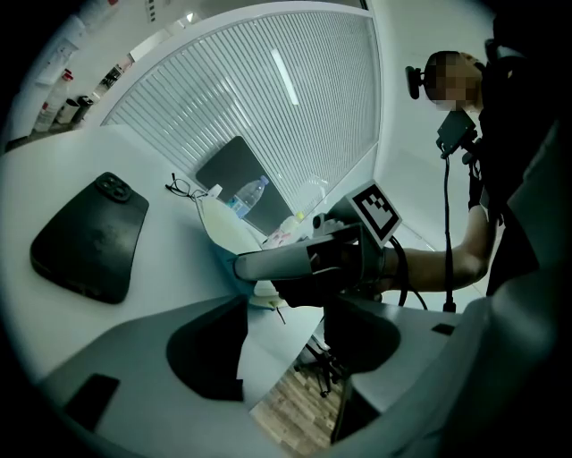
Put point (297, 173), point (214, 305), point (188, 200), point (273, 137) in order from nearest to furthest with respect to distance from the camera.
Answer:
1. point (214, 305)
2. point (188, 200)
3. point (273, 137)
4. point (297, 173)

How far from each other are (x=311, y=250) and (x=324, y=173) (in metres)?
1.006

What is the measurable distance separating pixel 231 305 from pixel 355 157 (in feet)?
4.857

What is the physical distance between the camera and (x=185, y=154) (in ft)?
1.251

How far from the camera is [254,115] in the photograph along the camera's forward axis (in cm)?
45.2

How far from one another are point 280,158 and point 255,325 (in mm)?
707

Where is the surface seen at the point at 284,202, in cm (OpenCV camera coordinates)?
(-0.2, -15.8, 81.6)

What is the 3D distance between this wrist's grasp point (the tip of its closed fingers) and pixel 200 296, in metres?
0.100

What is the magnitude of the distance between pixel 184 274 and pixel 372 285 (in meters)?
0.207

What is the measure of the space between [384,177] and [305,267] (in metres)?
2.468

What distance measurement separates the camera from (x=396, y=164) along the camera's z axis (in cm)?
145.6

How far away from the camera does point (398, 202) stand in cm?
200.5

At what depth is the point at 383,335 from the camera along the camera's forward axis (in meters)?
0.036

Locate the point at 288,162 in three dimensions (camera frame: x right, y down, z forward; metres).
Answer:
(0.018, -0.368, 0.706)

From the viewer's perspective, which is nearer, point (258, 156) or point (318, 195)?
point (258, 156)

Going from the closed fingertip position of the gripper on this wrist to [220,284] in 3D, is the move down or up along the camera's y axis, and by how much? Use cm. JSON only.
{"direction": "down", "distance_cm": 2.3}

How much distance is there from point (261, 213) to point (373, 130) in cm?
144.8

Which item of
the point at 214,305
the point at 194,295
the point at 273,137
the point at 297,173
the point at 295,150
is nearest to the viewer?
the point at 214,305

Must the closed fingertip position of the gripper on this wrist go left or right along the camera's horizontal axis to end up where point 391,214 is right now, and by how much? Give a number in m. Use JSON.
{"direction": "right", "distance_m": 0.111}

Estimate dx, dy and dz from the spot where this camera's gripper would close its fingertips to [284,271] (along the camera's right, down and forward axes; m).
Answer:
(-0.008, -0.016, 0.005)

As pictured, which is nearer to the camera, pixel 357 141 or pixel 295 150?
pixel 295 150

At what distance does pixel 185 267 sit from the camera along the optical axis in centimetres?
13.4

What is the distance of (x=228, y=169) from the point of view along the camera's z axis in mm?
487

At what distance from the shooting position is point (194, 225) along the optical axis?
226 millimetres

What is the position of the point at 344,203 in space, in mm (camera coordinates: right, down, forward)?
(60, -25, 127)

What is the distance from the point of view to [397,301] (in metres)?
1.497

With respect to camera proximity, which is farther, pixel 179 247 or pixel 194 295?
pixel 179 247
